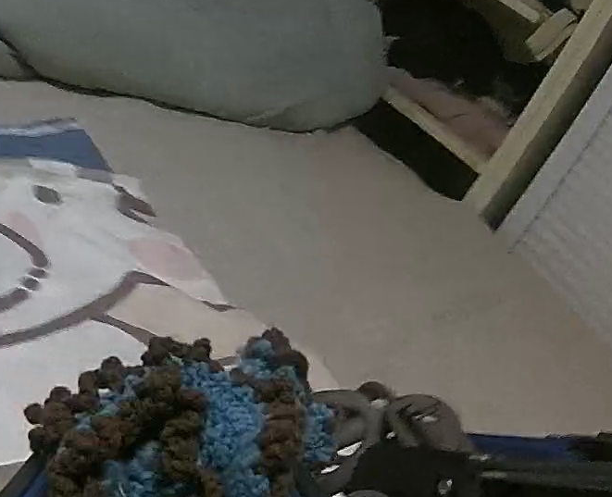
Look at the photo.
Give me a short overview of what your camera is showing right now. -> I'm looking across a flat beige surface, with white fabric printed with a cartoon-like face on the left and a bumpy blue and brown yarn item close to me at the bottom. A rounded, pale grey-green padded shape lies along the top. On the right there's a light wooden frame with dark gaps, beside a pale ridged panel.
Which of these is closer to the viewer: the nubbly yarn scrunchie @ 181,489 or pixel 270,268? -> The nubbly yarn scrunchie @ 181,489.
Where along the depth axis is pixel 465,192, counting from the camera? (in inches) -> ~45.9 inches.
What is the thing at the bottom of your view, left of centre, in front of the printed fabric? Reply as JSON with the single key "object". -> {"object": "bumpy blue and brown yarn item"}
How far away does pixel 129,290 sit from the point where this was shot? (in inches) -> ~18.3 inches.
